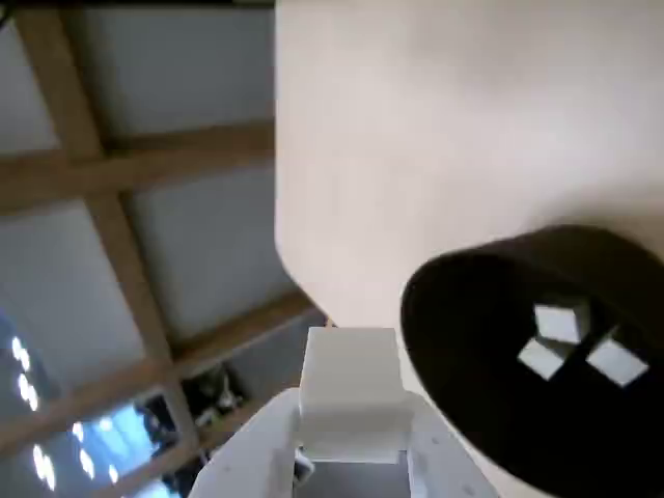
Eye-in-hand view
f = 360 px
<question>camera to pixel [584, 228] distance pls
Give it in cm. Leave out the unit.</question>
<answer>18.9</answer>
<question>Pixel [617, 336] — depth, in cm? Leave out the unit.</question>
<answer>19.1</answer>
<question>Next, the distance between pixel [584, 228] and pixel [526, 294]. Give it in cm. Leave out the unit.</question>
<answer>6.1</answer>
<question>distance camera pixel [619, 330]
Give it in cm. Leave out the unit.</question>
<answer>19.2</answer>
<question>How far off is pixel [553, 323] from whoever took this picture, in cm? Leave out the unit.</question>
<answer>21.4</answer>
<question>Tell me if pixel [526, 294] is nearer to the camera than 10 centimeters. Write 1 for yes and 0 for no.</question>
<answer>0</answer>
